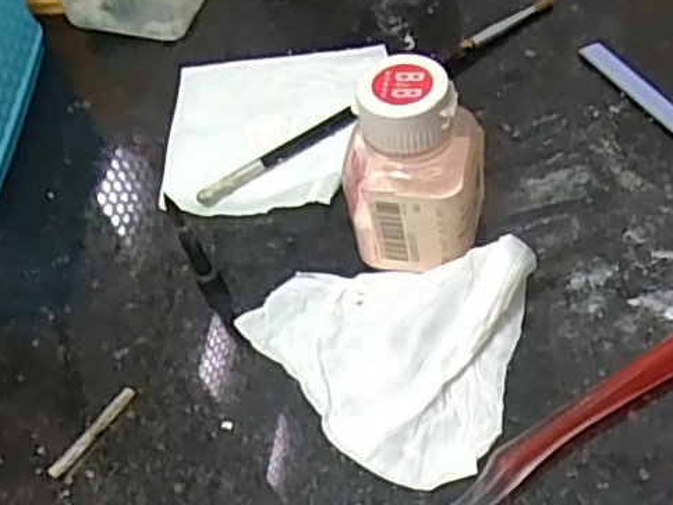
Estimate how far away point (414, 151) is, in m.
0.254
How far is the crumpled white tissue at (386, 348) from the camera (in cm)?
26.4
